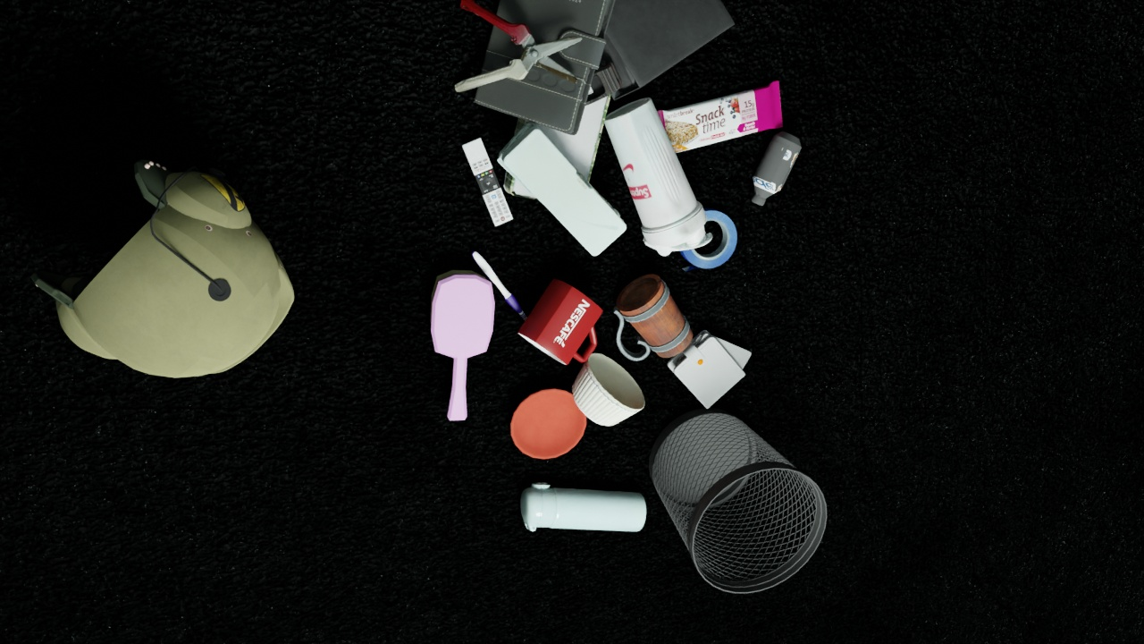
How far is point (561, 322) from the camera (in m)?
1.173
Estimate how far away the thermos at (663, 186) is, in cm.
117.4
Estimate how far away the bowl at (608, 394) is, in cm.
126.8
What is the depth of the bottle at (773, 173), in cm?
123.5
